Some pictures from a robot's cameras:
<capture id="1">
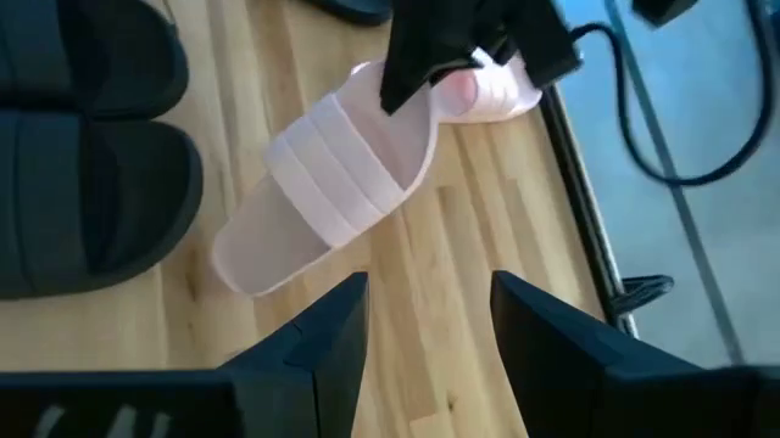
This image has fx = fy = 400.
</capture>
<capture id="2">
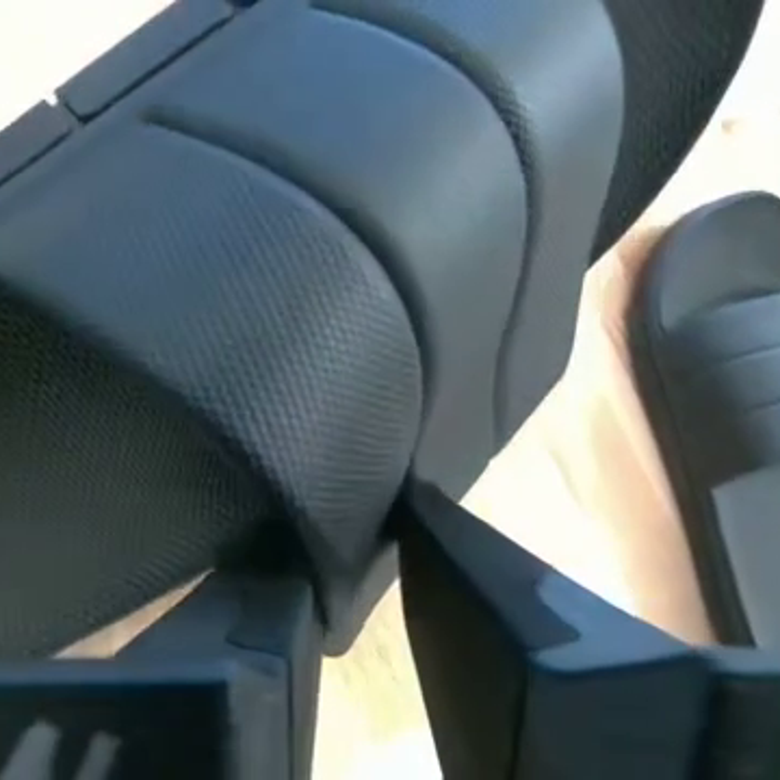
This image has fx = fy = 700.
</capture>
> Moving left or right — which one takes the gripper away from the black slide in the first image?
right
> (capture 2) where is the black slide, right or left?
right
